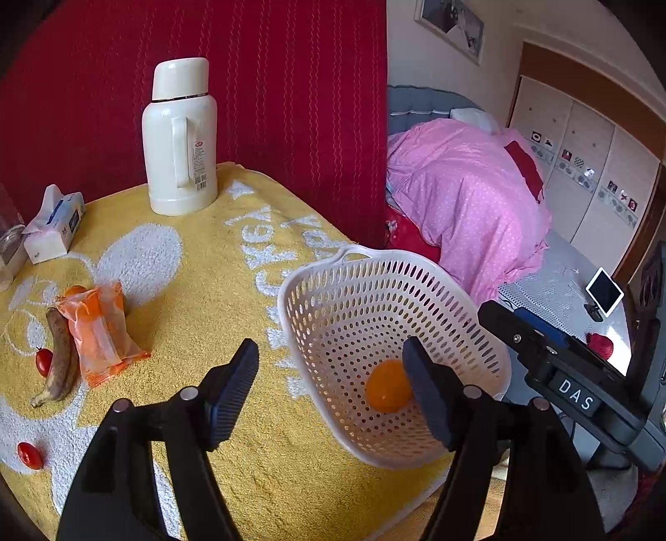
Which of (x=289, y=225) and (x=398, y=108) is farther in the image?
(x=398, y=108)

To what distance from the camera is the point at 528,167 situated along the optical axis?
130.4cm

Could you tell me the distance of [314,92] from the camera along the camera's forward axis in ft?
2.486

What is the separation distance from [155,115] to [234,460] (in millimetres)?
404

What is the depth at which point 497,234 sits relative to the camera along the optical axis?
821 millimetres

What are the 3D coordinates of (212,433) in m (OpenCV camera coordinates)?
(-0.036, 0.048, 0.061)

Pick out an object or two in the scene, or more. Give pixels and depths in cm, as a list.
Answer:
- white basket (354, 266): 22.4 cm

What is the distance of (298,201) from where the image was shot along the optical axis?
0.446 metres

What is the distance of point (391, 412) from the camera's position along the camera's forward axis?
0.186 meters

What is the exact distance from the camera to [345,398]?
19.2 cm

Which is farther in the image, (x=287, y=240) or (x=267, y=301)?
(x=287, y=240)

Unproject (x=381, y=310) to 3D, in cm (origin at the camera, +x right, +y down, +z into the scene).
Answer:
(5.3, 3.7, 26.1)

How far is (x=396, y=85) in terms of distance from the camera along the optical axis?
116.9 cm

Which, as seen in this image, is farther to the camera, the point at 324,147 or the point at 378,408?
the point at 324,147

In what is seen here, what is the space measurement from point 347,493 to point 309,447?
0.156 ft

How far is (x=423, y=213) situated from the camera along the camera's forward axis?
109.4 cm

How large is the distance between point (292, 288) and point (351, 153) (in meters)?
0.925

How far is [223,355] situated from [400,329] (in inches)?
6.91
